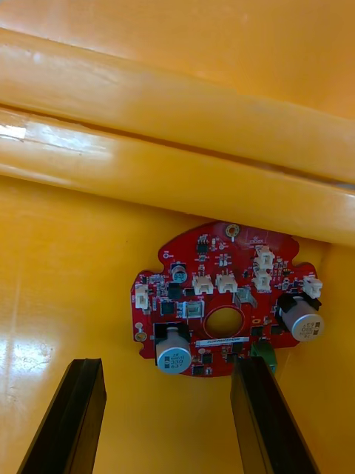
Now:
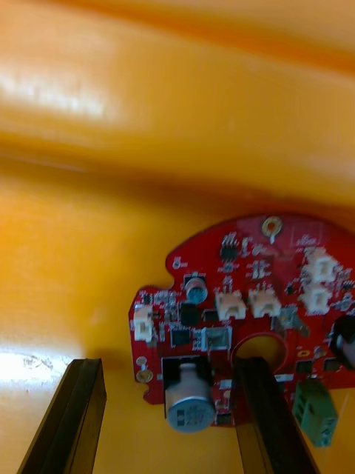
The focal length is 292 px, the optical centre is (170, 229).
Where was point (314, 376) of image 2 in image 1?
[264, 338]
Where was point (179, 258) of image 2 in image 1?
[167, 251]
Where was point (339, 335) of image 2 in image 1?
[280, 308]
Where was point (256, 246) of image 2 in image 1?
[221, 243]
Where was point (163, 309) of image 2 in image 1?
[155, 287]
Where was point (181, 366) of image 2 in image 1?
[168, 329]
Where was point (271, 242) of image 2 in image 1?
[232, 241]
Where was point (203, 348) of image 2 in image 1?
[184, 316]
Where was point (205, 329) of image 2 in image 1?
[185, 302]
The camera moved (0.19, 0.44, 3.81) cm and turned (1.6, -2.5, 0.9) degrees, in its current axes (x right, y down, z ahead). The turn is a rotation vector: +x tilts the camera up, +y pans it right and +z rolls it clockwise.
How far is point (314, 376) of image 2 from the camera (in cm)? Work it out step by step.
Same point in image 1: (264, 338)
Lens distortion: small
Without the rotation = (264, 338) rotated by (-1.6, 2.5, -0.9) degrees = (281, 348)
Disparity in x = 281 − 314 = -33 px
Pixels from centre = 281 − 170 = 111 px
Depth = (focal length × move right − pixels from centre × move ahead) ÷ disparity = (292 × 0.19 − 111 × 3.81) ÷ (-33) = (55.48 − 422.91) ÷ (-33) = -367.43 ÷ (-33) = 11.1 cm
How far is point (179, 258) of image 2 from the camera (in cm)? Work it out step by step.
Same point in image 1: (167, 251)
Lens distortion: small
Without the rotation = (167, 251) rotated by (-1.6, 2.5, -0.9) degrees = (180, 259)
Disparity in x = 180 − 179 = 1 px, too small to triangulate
Depth by eye ≈ 9.7 cm
